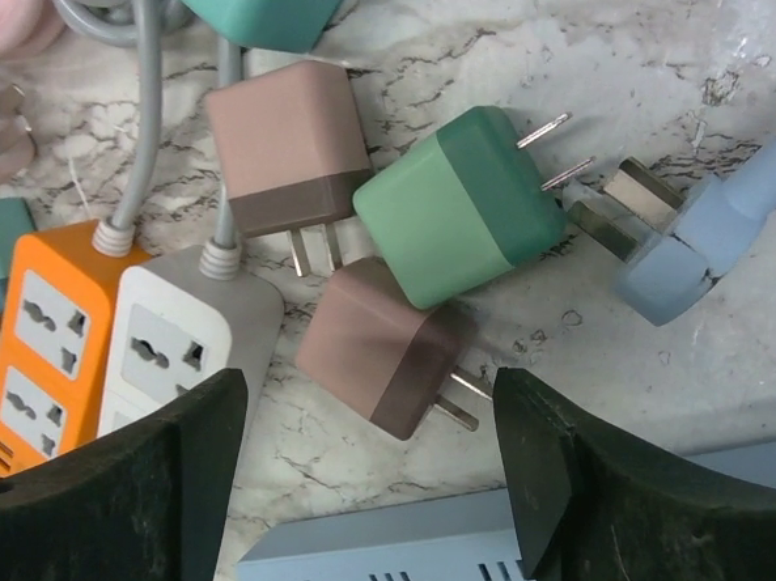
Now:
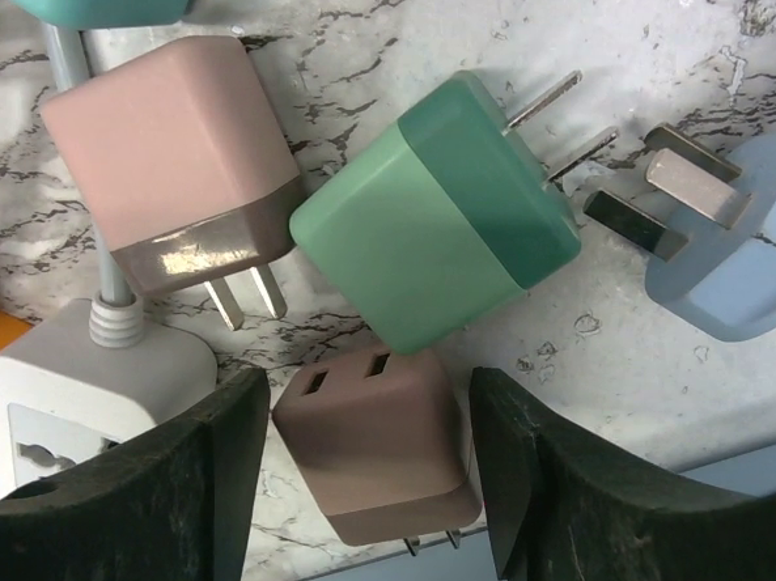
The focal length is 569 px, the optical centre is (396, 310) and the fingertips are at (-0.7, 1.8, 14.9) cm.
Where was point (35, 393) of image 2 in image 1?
[155, 298]
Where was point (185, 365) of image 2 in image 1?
[260, 305]
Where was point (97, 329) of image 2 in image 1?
[205, 263]
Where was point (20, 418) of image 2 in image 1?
[138, 316]
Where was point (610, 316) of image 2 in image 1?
[591, 314]
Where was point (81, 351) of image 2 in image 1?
[192, 276]
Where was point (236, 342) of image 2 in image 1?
[301, 295]
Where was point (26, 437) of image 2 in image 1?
[139, 333]
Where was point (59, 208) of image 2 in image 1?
[198, 175]
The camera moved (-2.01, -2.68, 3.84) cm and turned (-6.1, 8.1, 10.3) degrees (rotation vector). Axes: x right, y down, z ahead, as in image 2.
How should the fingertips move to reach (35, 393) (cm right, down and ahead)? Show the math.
Same point in image 1: (155, 298)
Lens distortion: small
Corrected for the turn = (155, 298) rotated by (6.1, -8.1, -10.3) degrees = (49, 289)
Disparity in y = 289 − 393 = -104 px
Pixels from centre = 289 − 310 = -21 px
Depth = (focal length × move down − pixels from centre × move ahead) / disparity = (569 × (-2.68) − (-21) × 3.84) / (-104) = (-1524.92 − (-80.64)) / (-104) = -1444.28 / (-104) = 13.9 cm
Right of the camera = (x − centre x) × depth / focal length = (35 − 396) × 13.9 / 569 = -8.8 cm
Down from the camera = (y − centre y) × depth / focal length = (393 − 310) × 13.9 / 569 = 2.0 cm
Offset = (right, down, depth) − fingertips = (-8.8, 2.0, 13.9) − (-0.7, 1.8, 14.9) = (-8.1, 0.2, -1.0) cm
Between the fingers? no
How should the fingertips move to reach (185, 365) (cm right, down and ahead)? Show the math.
Same point in image 1: (260, 305)
Lens distortion: small
Corrected for the turn = (260, 305) rotated by (6.1, -8.1, -10.3) degrees = (167, 276)
Disparity in y = 276 − 365 = -89 px
Pixels from centre = 276 − 310 = -34 px
Depth = (focal length × move down − pixels from centre × move ahead) / disparity = (569 × (-2.68) − (-34) × 3.84) / (-89) = (-1524.92 − (-130.56)) / (-89) = -1394.36 / (-89) = 15.7 cm
Right of the camera = (x − centre x) × depth / focal length = (185 − 396) × 15.7 / 569 = -5.8 cm
Down from the camera = (y − centre y) × depth / focal length = (365 − 310) × 15.7 / 569 = 1.5 cm
Offset = (right, down, depth) − fingertips = (-5.8, 1.5, 15.7) − (-0.7, 1.8, 14.9) = (-5.1, -0.3, 0.8) cm
Between the fingers? no
